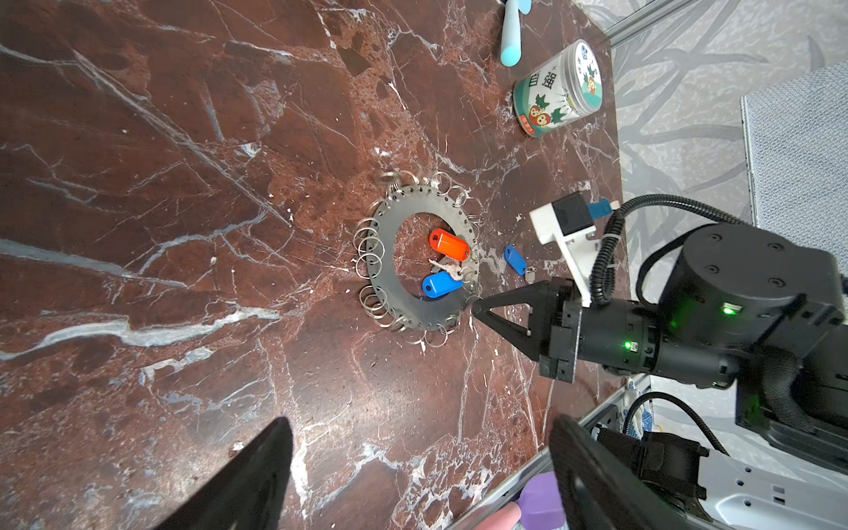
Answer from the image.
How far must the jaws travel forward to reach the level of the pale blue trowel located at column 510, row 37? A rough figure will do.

The gripper's remaining advance to be level with the pale blue trowel located at column 510, row 37 is 40 cm.

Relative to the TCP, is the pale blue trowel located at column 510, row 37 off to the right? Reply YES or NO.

YES

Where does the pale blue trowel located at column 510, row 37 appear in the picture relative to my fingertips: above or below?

In the picture, the pale blue trowel located at column 510, row 37 is above the fingertips.

